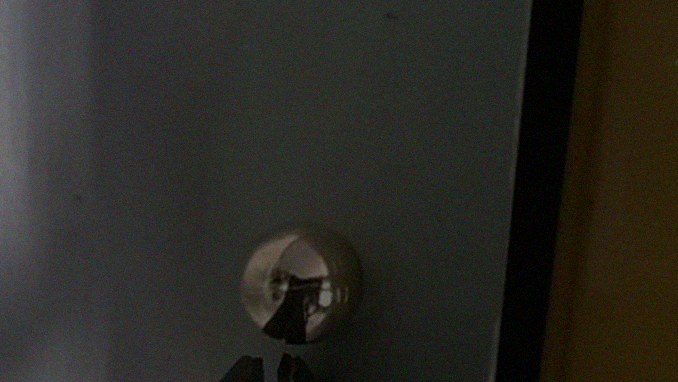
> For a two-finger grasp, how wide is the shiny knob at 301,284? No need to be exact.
About 1 inch.
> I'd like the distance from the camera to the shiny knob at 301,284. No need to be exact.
About 5 inches.
